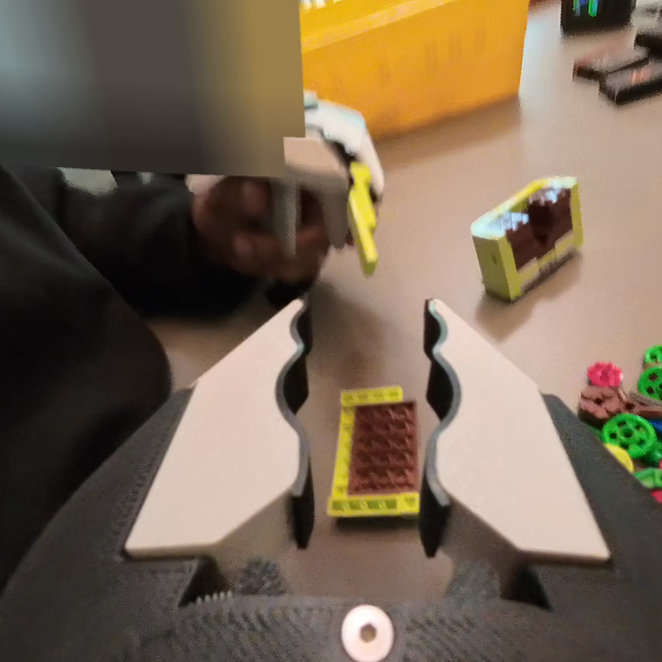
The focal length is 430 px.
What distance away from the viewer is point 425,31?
387 millimetres

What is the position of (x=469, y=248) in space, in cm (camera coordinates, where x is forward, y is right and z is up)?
(29.0, 9.8, 5.6)

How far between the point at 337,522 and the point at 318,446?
4.1cm

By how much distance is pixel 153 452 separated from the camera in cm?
8.1

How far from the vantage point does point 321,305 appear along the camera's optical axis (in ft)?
0.988

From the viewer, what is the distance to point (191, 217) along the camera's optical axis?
0.311 m

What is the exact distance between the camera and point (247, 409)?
0.089m

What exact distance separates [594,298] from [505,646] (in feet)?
0.747

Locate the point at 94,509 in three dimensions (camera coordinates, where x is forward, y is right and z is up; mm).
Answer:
(71, -37, -29)

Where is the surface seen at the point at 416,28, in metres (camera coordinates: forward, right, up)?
(0.386, 0.080, 0.272)

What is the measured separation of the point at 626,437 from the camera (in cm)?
16.6

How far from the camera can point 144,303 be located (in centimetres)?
37.3

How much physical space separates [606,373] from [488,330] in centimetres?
6.4

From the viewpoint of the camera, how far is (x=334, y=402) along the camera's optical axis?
23.7 cm

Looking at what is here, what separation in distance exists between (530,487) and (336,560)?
0.134 meters

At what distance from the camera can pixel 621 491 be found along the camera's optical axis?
2.61 inches
